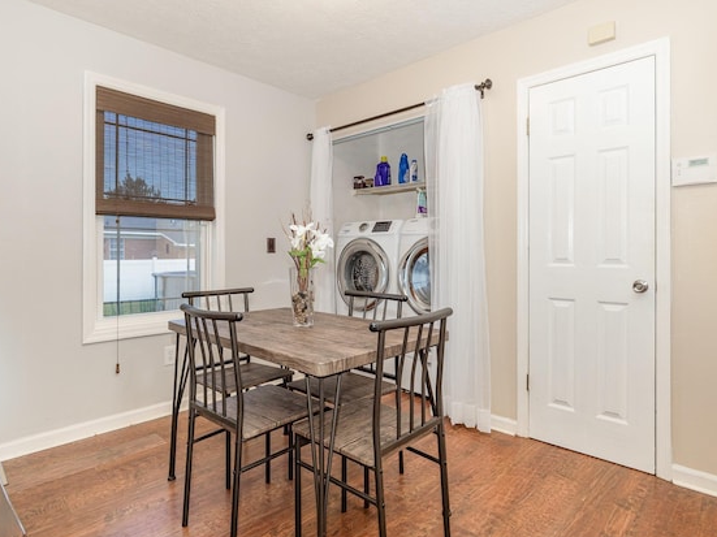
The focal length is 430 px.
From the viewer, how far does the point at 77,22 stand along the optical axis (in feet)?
8.44

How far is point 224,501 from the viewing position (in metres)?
1.95

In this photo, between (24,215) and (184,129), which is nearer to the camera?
(24,215)

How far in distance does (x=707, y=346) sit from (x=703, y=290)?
265mm

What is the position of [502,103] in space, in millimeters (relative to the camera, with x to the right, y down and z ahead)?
(912, -1043, 2670)

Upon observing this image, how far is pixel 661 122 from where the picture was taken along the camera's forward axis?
209 cm

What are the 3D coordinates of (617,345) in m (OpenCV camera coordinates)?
(1.38, 0.41, 2.25)

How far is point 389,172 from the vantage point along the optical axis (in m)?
3.93

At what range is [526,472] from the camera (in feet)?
7.16

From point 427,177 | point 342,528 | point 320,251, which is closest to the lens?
point 342,528

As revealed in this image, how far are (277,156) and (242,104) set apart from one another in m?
0.49

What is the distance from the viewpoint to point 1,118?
234cm

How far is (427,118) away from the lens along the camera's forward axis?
2.96 m

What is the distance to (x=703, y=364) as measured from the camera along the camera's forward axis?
2.00 metres

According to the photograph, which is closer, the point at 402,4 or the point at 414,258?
the point at 402,4

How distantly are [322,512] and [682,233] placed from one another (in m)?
2.07

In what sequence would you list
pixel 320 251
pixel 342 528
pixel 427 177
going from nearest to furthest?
pixel 342 528
pixel 320 251
pixel 427 177

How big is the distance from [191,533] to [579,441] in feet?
6.65

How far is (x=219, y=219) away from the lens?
10.7ft

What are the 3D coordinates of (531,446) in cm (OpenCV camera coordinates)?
(101, 104, 248)

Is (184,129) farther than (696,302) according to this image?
Yes

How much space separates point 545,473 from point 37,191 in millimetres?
3164

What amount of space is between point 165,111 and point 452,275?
2.25 metres
